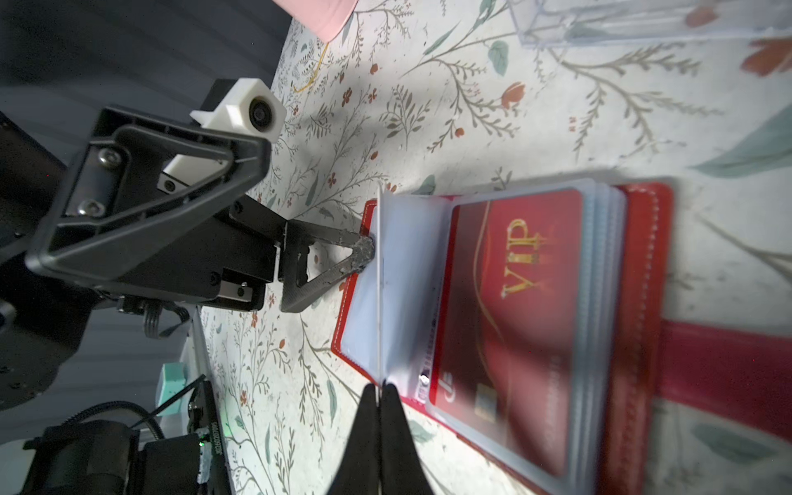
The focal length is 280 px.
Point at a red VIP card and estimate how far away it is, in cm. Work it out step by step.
Location: (507, 325)
Edge pixels: (438, 322), (575, 333)
Size in the image = √((575 - 438)² + (333 - 322)²) = 137 px
Actual size ≈ 5.1 cm
Depth = focal length × actual size / size in the image = 280 × 5.1 / 137 = 10.4 cm
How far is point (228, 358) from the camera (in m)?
0.358
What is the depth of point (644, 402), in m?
0.079
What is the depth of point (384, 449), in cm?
6.6
